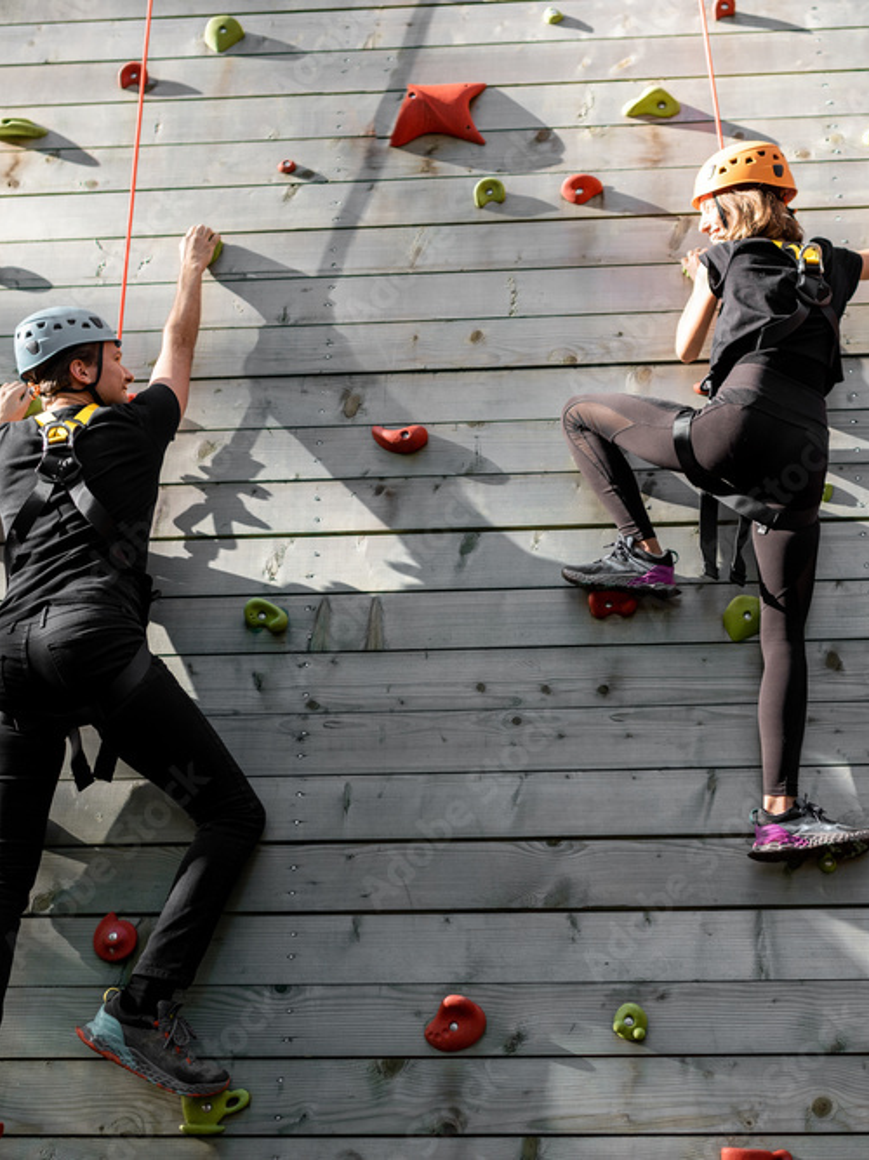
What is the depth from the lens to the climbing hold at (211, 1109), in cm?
246.7
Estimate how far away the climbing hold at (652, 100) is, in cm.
325.8
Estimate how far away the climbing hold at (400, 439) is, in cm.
299.0
